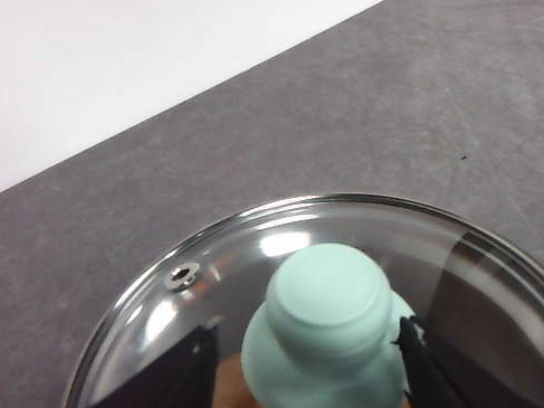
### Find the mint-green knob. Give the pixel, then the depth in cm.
(x=325, y=325), 11.4cm

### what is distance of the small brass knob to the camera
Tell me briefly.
I don't see the small brass knob anywhere in the frame.

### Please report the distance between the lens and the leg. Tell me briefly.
I can't see the leg here.

